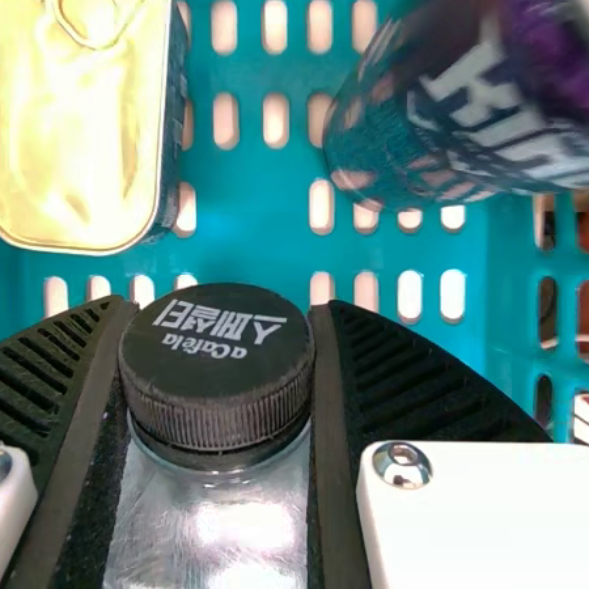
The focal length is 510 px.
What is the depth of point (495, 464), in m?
0.066
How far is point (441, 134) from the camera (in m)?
0.094
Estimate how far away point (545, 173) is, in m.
0.083
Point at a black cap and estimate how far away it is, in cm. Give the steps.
Location: (215, 359)
Edges: (122, 376), (312, 376)
Size in the image = 312 - 122 = 190 px
True size ≈ 3.7 cm
Distance from the camera = focal length × true size / size in the image = 510 × 3.7 / 190 = 9.9 cm
